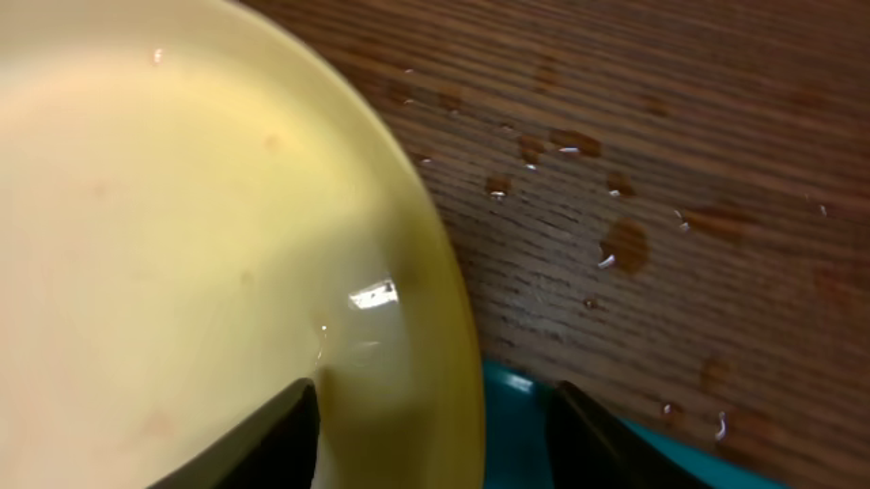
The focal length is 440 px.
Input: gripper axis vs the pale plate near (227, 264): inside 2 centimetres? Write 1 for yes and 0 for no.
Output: 0
